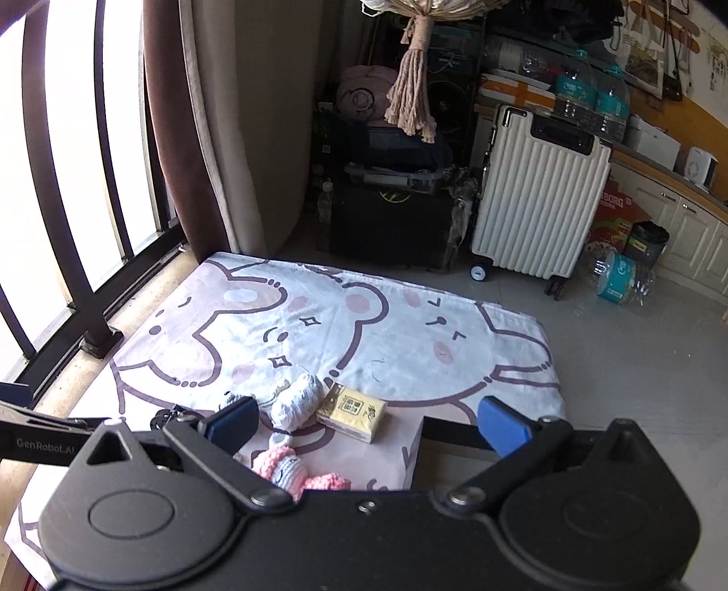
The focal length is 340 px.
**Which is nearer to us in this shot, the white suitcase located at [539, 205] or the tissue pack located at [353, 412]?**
The tissue pack.

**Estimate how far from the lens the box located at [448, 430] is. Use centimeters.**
35.7 centimeters.

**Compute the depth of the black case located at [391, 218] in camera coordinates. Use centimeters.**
91.8 centimeters.

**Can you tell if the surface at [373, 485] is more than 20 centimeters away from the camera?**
Yes.

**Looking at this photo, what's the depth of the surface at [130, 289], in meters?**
0.660 meters.

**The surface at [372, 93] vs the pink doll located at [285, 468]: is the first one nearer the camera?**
No.

